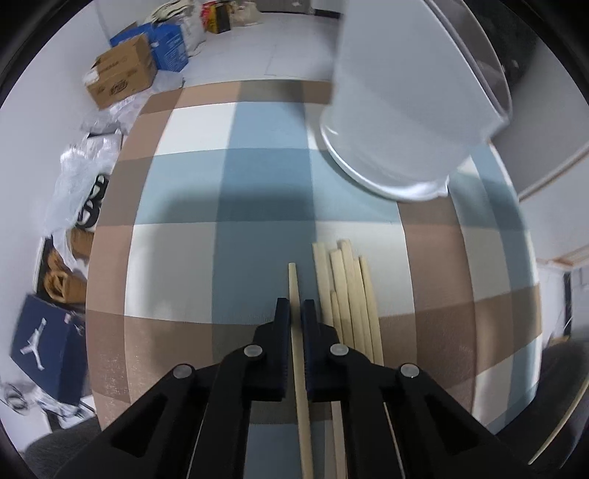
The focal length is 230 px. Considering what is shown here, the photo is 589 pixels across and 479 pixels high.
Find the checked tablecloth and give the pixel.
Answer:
(184, 254)

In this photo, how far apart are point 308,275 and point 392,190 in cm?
8.1

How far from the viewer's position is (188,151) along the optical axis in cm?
15.2

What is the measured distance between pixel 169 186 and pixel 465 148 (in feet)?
0.628

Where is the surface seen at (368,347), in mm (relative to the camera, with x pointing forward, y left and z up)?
(120, -44, -56)

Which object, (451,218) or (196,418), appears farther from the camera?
(451,218)

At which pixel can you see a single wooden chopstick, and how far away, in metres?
[293,280], 0.131 metres

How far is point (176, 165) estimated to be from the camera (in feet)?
0.483

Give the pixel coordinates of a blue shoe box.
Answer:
(43, 346)

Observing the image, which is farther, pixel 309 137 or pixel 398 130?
pixel 309 137

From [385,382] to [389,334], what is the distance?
7.0cm

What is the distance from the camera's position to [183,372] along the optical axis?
0.061m

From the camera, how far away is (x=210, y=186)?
144mm

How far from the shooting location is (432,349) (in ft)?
0.405

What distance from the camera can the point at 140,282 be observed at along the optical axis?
121mm

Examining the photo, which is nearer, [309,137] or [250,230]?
[250,230]

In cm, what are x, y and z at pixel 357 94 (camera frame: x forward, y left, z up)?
(9.6, -3.4, 8.3)

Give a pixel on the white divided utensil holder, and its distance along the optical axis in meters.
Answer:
(412, 111), 0.080 meters

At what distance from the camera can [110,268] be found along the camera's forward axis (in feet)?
0.395

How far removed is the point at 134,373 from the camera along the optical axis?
0.338ft

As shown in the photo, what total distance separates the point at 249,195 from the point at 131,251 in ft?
0.299
